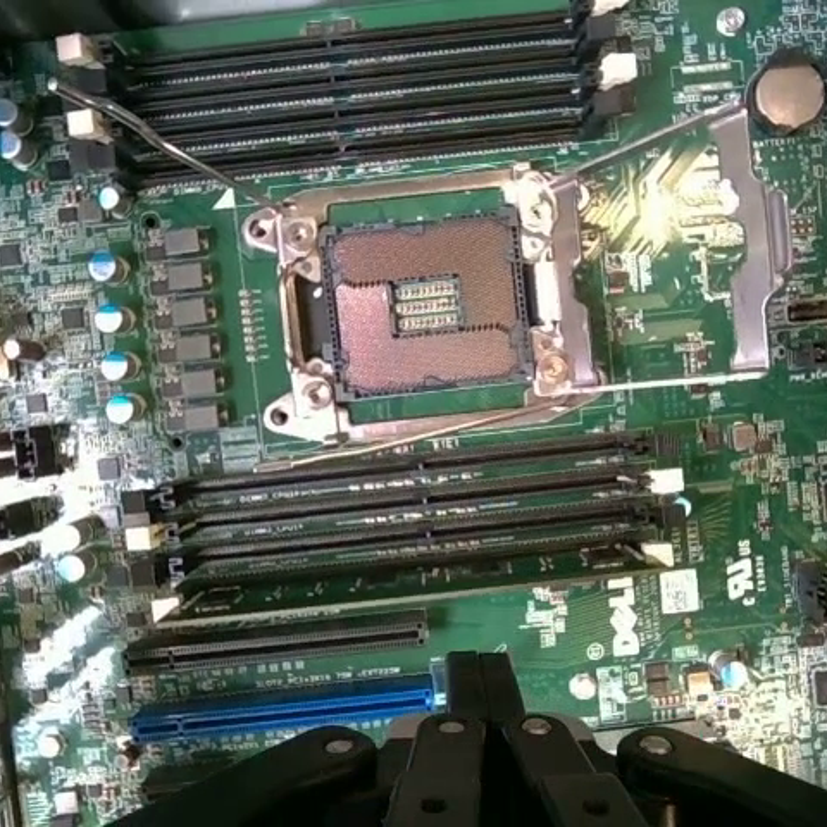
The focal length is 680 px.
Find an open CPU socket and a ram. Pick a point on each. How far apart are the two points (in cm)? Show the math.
Open CPU socket: pixel (428, 310), depth ~ 20.4 cm
Ram: pixel (416, 562), depth ~ 20.4 cm
Difference across the image ~ 7.6 cm
Depth difference = 20.4 - 20.4 = 0.0 cm
Distance = sqrt(difference across the image**2 + depth difference**2) = sqrt(7.6**2 + 0.0**2) = 7.6 cm
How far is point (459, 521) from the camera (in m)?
0.205
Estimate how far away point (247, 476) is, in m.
0.204
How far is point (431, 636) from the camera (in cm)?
21.0
